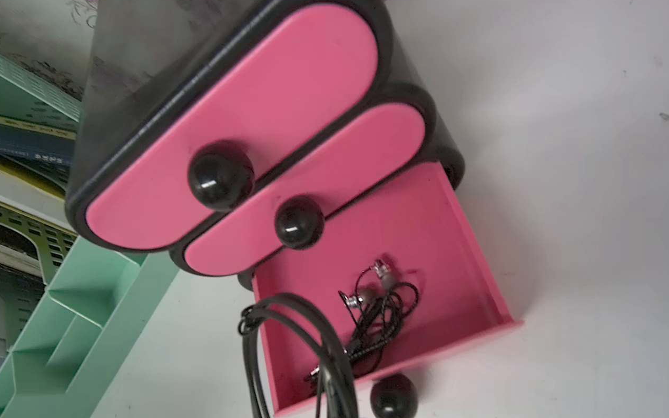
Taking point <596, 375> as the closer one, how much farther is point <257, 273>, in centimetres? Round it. 11
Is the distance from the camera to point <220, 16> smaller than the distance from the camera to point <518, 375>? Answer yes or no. Yes
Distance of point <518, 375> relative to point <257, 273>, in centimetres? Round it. 20
